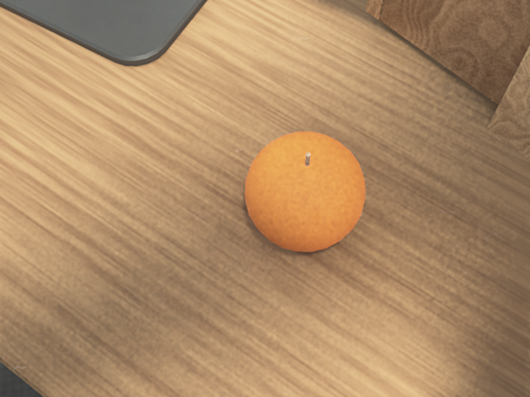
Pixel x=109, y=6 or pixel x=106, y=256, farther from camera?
pixel x=109, y=6
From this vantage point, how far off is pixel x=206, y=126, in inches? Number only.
17.6
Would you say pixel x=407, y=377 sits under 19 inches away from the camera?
Yes.
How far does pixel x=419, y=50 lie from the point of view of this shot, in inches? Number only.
18.6
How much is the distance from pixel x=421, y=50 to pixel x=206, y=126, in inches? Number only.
6.1
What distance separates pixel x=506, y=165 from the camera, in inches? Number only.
17.0
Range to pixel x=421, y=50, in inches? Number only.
18.2
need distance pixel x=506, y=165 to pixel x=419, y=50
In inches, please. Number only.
4.0
